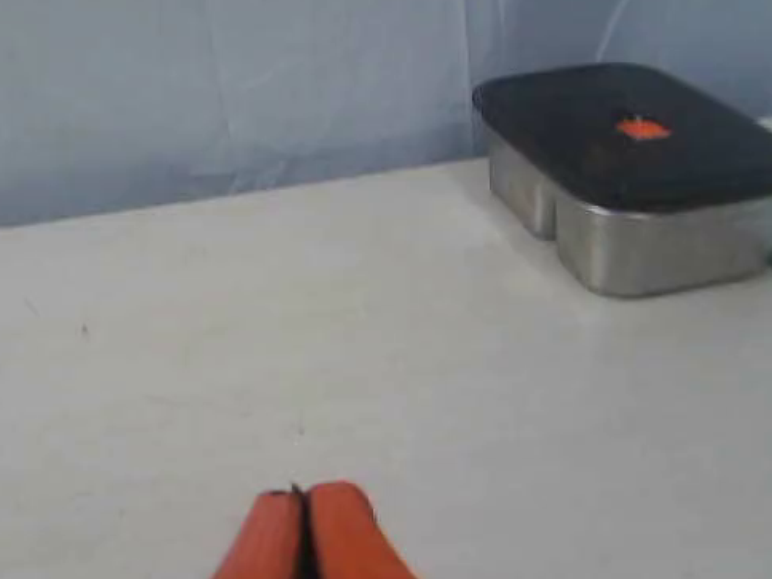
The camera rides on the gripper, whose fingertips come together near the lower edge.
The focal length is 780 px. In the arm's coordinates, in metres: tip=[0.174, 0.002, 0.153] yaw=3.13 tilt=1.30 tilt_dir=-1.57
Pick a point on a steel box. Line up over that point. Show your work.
Steel box: pixel (640, 177)
Where the gripper would land: below the image
Gap right in the image ~ 0.204 m
Gap up in the image ~ 0.373 m
Image right, in the arm's axes = (cos(yaw), sin(yaw)) = (cos(3.13), sin(3.13)) = (-1.000, 0.012)
Image up, in the arm's axes = (-sin(yaw), cos(yaw)) = (-0.012, -1.000)
Move = gap right * image right + gap up * image up = 0.204 * (-1.000, 0.012) + 0.373 * (-0.012, -1.000) = (-0.208, -0.371) m
New position = tip + move = (0.174, 0.002) + (-0.208, -0.371) = (-0.034, -0.369) m
Length of the move = sqrt((-0.208)**2 + (-0.371)**2) = 0.425 m
Already lined up (within 0.02 m)? 0.425 >= 0.02, so no
